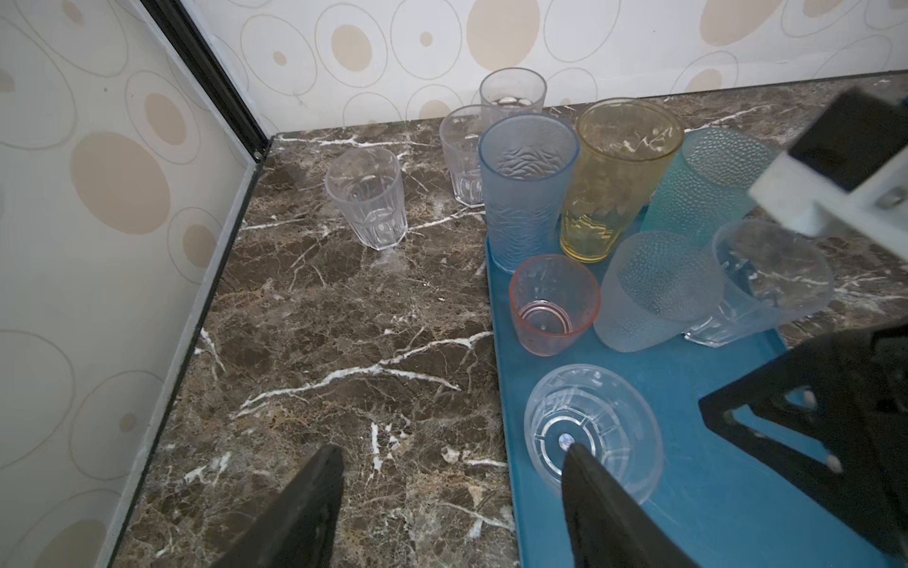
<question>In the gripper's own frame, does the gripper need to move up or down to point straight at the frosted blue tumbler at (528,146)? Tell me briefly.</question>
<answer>It's up in the gripper's frame.</answer>
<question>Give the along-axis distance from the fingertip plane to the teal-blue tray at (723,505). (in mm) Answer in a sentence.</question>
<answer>Along the tool axis, the teal-blue tray at (723,505) sits beyond the tool tip by 88 millimeters.</answer>
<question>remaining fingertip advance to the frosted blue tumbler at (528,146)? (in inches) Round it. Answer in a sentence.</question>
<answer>The approach-axis offset between the TCP and the frosted blue tumbler at (528,146) is 10 inches.</answer>
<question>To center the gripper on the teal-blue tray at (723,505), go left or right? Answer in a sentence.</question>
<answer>Relative to my fingers, the teal-blue tray at (723,505) is on my right.</answer>
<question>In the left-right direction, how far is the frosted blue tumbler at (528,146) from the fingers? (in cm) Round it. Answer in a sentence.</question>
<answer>I need to move sideways to line up with the frosted blue tumbler at (528,146), and the move is 8 centimeters to the right.</answer>
